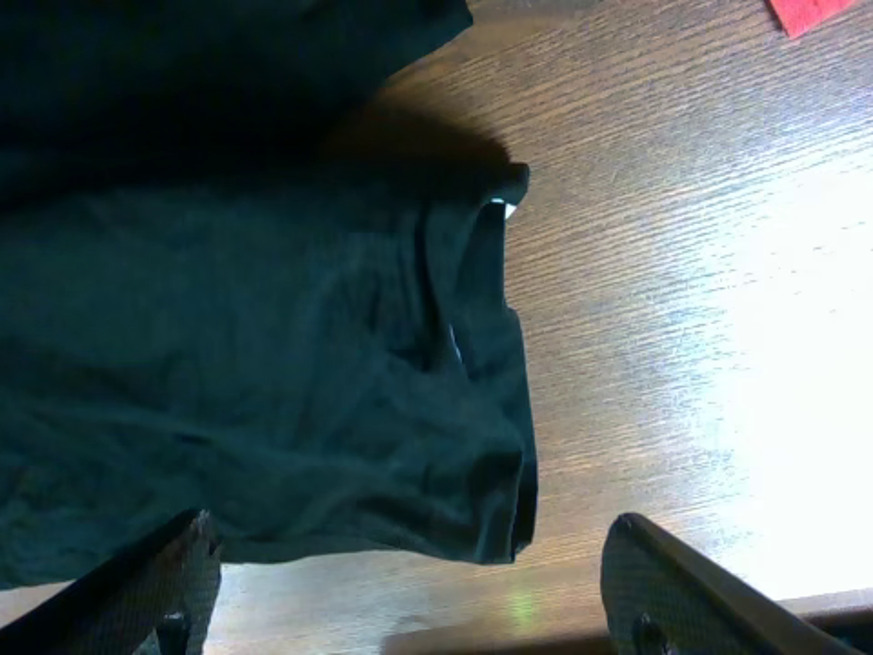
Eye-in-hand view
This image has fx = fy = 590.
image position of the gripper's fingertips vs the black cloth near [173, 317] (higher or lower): Lower.
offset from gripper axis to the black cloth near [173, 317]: Left: 98 millimetres; down: 27 millimetres.
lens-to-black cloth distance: 242 millimetres.
